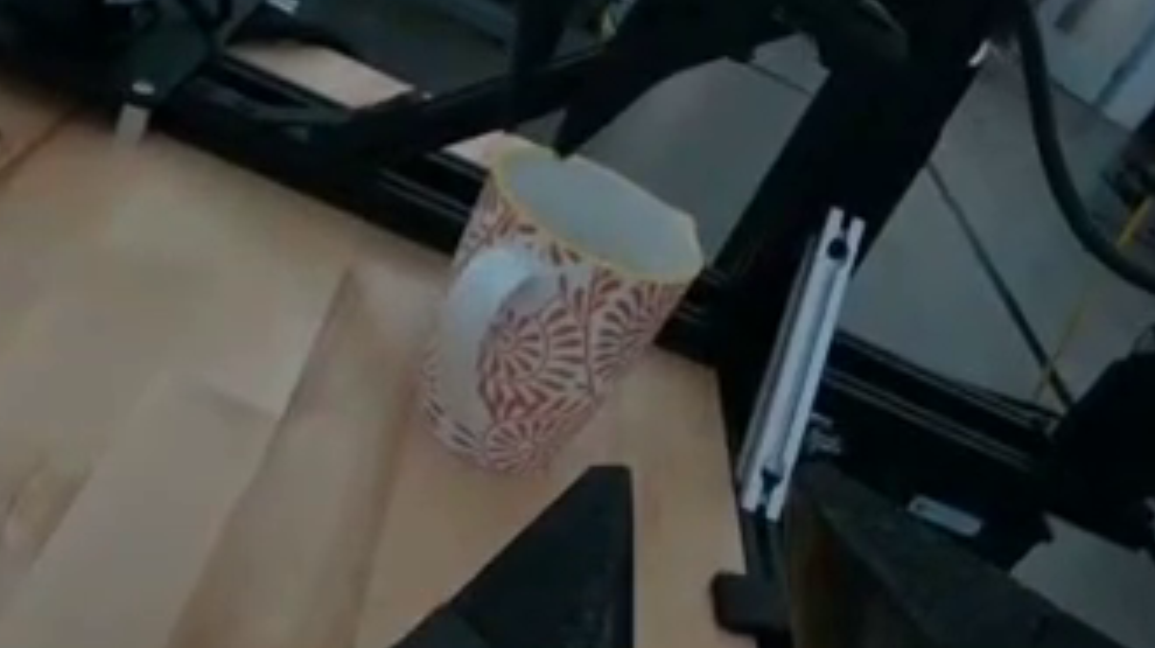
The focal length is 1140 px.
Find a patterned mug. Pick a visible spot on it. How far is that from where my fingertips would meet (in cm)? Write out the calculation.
Where the fingertips would meet: pixel (729, 531), depth ~ 11.0 cm
Patterned mug: pixel (582, 253), depth ~ 38.5 cm
Forward = object depth - fingertip depth = 38.5 - 11.0 = 27.5 cm
Right of the fingertips ~ -2.4 cm
Down from the fingertips ~ -4.6 cm
Total distance = sqrt(forward**2 + right**2 + down**2) = sqrt(27.5**2 + (-2.4)**2 + (-4.6)**2) = 28.0 cm
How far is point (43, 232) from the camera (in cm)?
43.2
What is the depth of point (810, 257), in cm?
55.6
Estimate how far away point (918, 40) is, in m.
0.521
